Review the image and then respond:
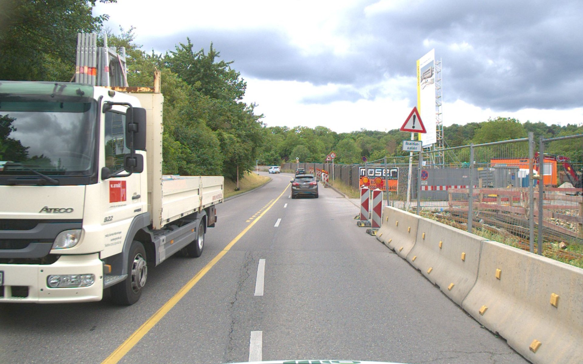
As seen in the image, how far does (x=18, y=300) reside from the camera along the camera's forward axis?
558cm

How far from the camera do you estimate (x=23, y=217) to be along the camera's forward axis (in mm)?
5191

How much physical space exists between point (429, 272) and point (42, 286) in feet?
18.1

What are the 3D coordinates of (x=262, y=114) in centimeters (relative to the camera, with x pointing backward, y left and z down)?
(-4857, 336, -606)

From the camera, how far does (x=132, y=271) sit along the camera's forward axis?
19.0ft

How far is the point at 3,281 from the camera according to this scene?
5225 millimetres

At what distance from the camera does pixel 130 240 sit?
563 centimetres

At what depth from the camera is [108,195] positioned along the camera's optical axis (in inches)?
208

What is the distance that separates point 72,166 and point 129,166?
0.85 metres

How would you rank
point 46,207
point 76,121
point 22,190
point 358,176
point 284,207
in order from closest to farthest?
point 22,190, point 46,207, point 76,121, point 284,207, point 358,176

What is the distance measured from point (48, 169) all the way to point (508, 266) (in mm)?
5085

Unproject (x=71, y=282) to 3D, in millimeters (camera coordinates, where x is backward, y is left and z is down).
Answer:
(-5191, 2376, 1047)

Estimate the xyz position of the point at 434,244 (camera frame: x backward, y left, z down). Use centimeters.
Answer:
(-830, -235, 105)

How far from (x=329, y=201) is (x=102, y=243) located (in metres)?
23.5

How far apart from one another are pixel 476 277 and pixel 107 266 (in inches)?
173

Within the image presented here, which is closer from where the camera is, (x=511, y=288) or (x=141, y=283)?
(x=511, y=288)

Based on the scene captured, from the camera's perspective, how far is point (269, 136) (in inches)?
1966

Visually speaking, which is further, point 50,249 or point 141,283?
point 141,283

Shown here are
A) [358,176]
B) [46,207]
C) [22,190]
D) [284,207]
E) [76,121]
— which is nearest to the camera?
[22,190]

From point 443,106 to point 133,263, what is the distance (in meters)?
27.0

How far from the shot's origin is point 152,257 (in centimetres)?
641

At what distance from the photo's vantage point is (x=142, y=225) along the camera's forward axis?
236 inches

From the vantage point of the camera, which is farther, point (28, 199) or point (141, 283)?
point (141, 283)
